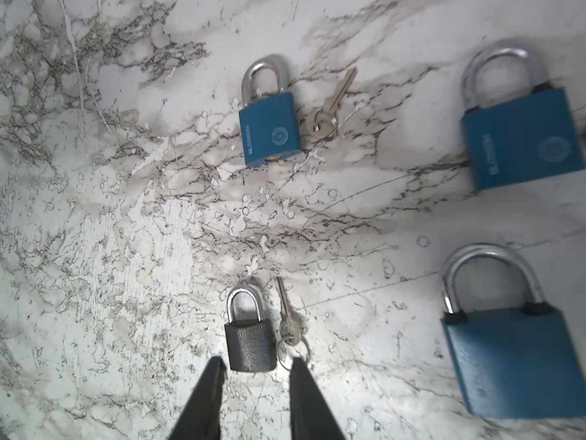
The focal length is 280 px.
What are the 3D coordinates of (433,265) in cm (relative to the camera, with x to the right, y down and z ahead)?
(7.2, 2.2, 15.6)

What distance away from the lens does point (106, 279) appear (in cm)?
23.3

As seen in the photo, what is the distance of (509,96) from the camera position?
0.146m

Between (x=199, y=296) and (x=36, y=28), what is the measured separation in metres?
0.338

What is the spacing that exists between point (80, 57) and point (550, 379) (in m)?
0.396

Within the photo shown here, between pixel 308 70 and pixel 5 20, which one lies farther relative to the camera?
pixel 5 20

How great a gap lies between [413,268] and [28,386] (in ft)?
1.296

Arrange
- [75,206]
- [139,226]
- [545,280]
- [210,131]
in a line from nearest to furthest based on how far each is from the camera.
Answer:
[545,280] < [210,131] < [139,226] < [75,206]

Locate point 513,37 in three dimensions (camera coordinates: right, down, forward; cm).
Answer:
(10.4, -8.2, 14.6)

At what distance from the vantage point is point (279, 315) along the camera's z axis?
183 mm

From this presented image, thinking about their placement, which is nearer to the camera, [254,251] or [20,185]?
[254,251]

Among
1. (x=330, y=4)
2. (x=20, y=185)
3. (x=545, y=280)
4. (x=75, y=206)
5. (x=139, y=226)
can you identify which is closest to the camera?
(x=545, y=280)

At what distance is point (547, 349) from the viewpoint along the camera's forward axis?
0.429ft

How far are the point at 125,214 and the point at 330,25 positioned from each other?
0.679 ft

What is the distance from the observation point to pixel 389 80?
0.535 ft

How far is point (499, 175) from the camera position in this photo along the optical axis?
13.6cm

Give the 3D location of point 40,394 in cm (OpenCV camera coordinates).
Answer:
(-26.3, 17.1, 26.3)

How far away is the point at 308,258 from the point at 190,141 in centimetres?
12.2

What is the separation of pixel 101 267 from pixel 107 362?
0.079 meters

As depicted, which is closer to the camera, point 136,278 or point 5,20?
point 136,278

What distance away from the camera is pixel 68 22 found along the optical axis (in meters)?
0.253

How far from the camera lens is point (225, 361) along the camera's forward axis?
0.640ft

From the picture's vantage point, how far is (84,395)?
0.792ft
